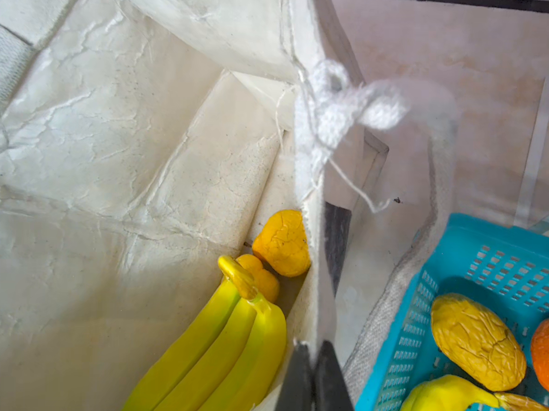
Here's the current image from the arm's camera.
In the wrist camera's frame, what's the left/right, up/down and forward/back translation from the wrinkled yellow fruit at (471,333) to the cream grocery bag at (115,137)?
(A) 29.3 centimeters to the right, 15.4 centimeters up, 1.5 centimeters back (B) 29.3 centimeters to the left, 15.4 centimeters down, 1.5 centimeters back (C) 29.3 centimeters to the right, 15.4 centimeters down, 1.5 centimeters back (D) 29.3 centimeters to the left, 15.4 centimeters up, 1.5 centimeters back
D
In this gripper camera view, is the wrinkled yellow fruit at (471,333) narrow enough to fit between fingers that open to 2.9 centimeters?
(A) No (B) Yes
A
